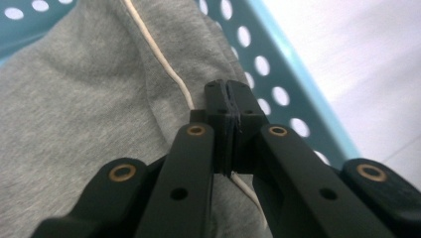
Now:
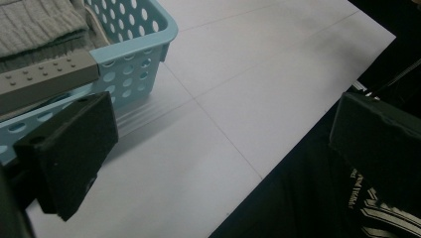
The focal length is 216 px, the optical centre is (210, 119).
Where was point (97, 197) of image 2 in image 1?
out of view
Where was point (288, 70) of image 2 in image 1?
out of view
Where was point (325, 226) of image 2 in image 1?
out of view
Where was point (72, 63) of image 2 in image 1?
moved
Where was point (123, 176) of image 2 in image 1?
out of view
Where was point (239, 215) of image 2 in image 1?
out of view
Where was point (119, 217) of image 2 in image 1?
out of view
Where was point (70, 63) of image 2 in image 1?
moved
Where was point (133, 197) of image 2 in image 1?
out of view
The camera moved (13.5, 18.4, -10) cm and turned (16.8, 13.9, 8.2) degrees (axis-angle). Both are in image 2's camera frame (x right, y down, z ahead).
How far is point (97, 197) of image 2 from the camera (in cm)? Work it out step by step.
Same point in image 1: out of view, so can't triangulate
Estimated depth ≈ 15.6 cm
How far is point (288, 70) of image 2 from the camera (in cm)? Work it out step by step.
Same point in image 1: out of view, so can't triangulate
Estimated depth ≈ 31.2 cm
